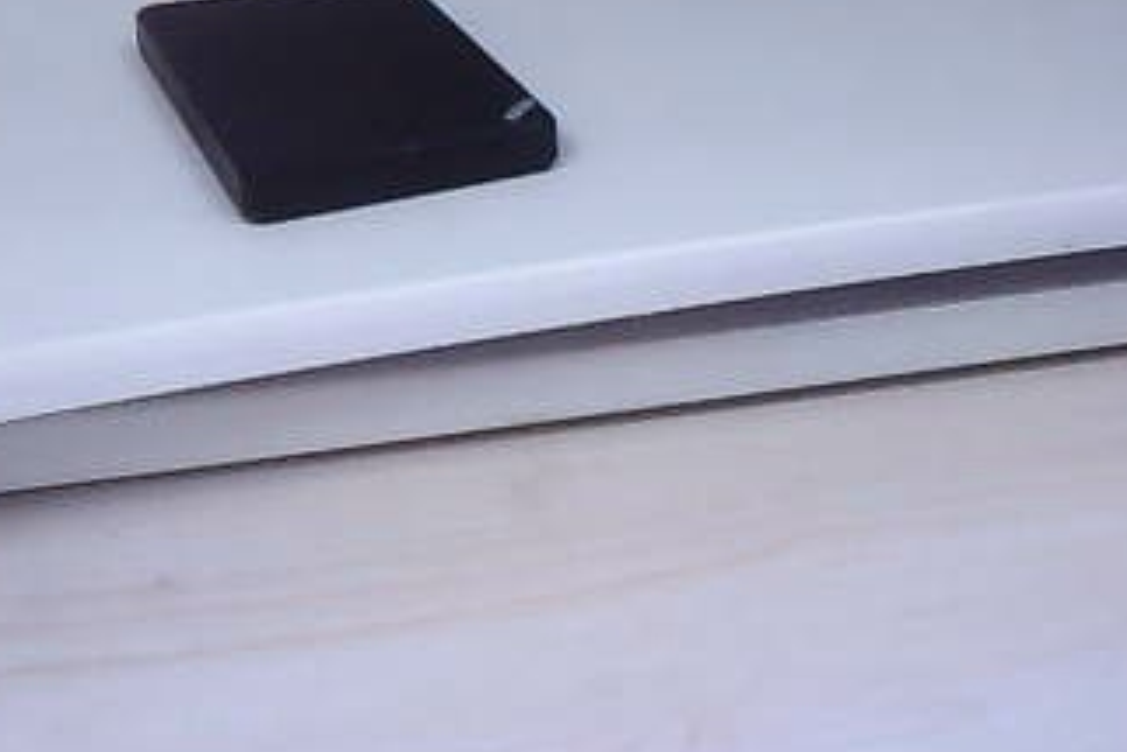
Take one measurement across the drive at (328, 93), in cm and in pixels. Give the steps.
Real span: about 8.2 cm
Edge pixels: (180, 120), (496, 63)
Span in pixels = sqrt((496 - 180)^2 + (120 - 63)^2) = 321 px
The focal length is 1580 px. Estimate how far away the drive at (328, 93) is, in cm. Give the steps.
Depth = focal length * real span / span in pixels = 1580 * 8.2 / 321 = 40.4 cm
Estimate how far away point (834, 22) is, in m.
0.474
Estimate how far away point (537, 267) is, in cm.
35.6
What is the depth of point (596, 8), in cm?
48.5
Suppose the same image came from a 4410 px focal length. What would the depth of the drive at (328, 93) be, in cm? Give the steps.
Depth = focal length * real span / span in pixels = 4410 * 8.2 / 321 = 112.7 cm
